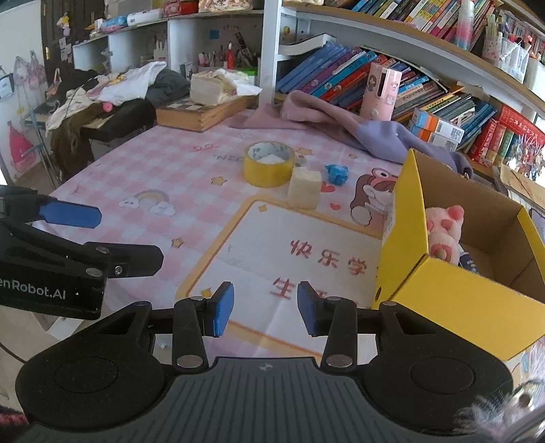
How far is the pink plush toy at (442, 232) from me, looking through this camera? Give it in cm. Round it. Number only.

26

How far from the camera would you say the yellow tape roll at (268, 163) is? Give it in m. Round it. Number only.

0.38

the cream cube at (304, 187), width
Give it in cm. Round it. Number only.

5

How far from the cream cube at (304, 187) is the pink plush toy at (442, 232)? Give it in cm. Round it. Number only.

20

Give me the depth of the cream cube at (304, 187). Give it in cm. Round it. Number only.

35

